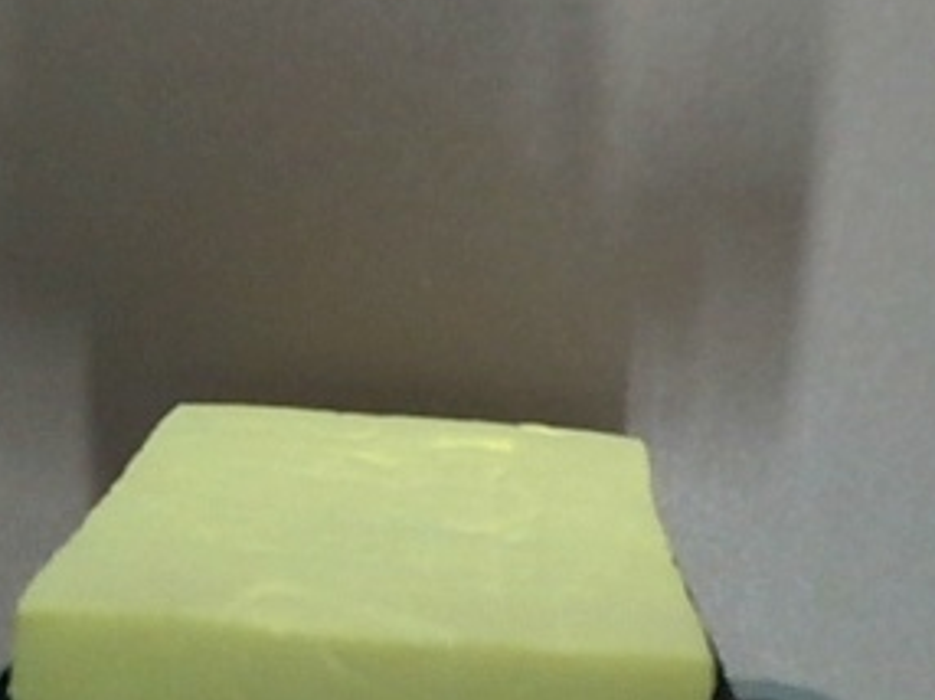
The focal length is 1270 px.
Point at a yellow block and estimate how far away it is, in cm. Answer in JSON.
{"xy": [367, 678], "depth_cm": 10.5}
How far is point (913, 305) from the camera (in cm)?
16.8
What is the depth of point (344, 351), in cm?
17.0
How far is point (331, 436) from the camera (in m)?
0.148
